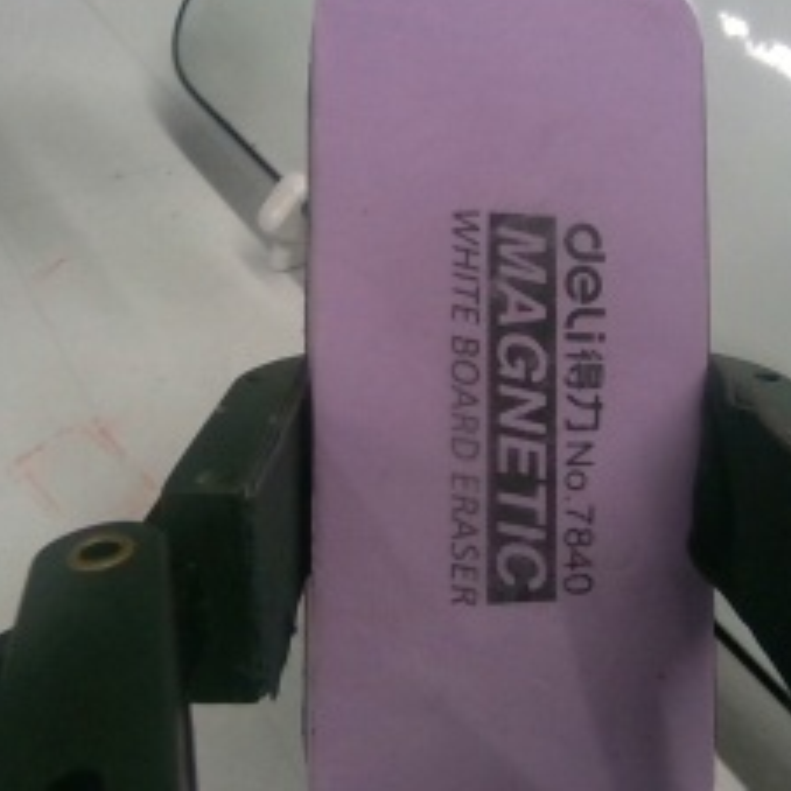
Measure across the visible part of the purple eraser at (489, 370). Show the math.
Actual size ≈ 4.8 cm
Edges: (313, 370), (701, 370)
Size in pixels = 701 − 313 = 388 px
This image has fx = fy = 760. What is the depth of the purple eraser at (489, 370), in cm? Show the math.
Distance from the camera = focal length × actual size / size in pixels = 760 × 4.8 / 388 = 9.4 cm
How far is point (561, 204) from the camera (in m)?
0.093
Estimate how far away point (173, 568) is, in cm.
7.1
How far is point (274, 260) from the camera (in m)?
0.274
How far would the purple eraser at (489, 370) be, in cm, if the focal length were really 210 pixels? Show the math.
Distance from the camera = focal length × actual size / size in pixels = 210 × 4.8 / 388 = 2.6 cm
